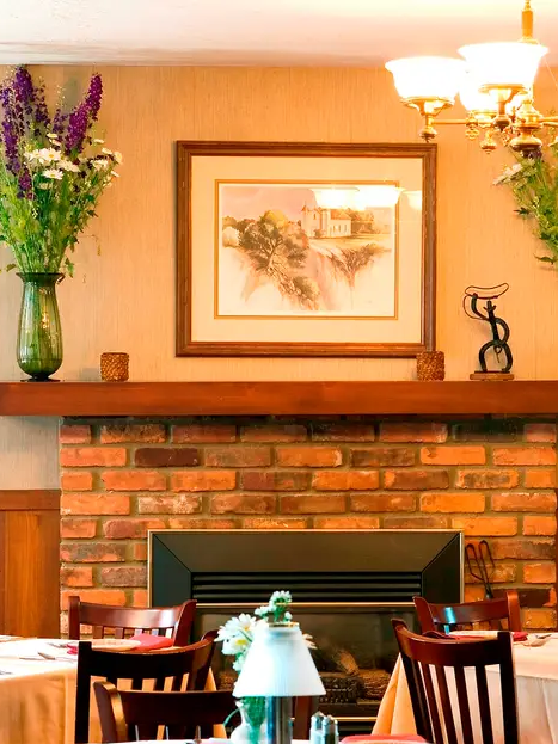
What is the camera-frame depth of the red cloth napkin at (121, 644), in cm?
435.5
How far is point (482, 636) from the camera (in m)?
4.527
